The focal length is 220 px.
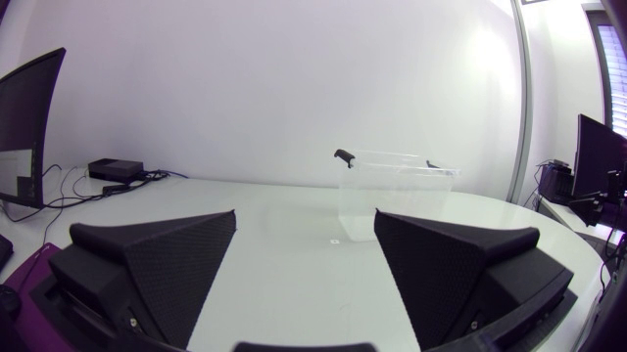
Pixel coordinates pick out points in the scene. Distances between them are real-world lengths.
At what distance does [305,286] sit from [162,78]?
0.830m

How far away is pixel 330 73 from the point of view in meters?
0.750

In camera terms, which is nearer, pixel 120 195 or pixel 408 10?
pixel 120 195

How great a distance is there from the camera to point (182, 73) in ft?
2.256

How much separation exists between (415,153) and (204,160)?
84.5cm

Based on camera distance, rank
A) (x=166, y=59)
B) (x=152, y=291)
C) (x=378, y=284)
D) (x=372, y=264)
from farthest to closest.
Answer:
(x=166, y=59)
(x=372, y=264)
(x=378, y=284)
(x=152, y=291)

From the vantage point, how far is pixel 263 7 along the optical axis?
66.4cm

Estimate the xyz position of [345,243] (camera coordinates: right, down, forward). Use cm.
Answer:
(8.7, 18.0, 44.4)

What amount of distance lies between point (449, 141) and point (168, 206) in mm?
1107

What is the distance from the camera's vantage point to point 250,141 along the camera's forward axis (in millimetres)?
773

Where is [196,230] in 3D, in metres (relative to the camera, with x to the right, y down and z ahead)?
(-0.038, 0.025, 0.069)

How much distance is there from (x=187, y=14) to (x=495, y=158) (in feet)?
5.428

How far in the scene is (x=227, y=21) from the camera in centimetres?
66.2

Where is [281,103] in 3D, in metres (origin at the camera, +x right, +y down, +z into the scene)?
(-0.079, -0.197, 0.756)

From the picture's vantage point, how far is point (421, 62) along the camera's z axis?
77.1 centimetres

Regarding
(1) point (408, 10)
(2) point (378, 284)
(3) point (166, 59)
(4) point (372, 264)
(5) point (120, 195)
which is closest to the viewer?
(2) point (378, 284)

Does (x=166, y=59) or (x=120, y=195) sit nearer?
(x=120, y=195)

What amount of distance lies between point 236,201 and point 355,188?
0.358 m

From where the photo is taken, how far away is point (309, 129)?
0.786 metres

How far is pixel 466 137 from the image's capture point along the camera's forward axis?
2.853 ft

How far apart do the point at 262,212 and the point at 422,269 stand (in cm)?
53.1

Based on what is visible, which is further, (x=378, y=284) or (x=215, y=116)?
(x=215, y=116)

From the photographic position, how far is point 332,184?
83.7 centimetres
